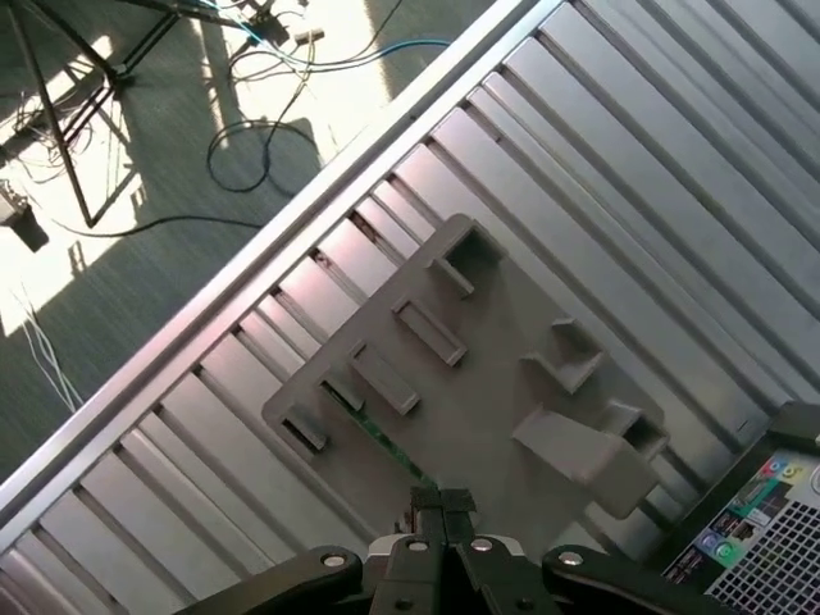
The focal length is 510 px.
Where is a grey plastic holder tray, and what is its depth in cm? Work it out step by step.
Location: (459, 381)
Endpoints: (360, 310), (570, 520)
Span in the image = sqrt((570 - 360)^2 + (520 - 310)^2) = 297 px
Real span ≈ 21.4 cm
Distance from the camera = focal length * real span / span in the image = 510 * 21.4 / 297 = 36.7 cm
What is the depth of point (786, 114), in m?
0.386
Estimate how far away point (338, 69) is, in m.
1.228
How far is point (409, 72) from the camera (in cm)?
123.6
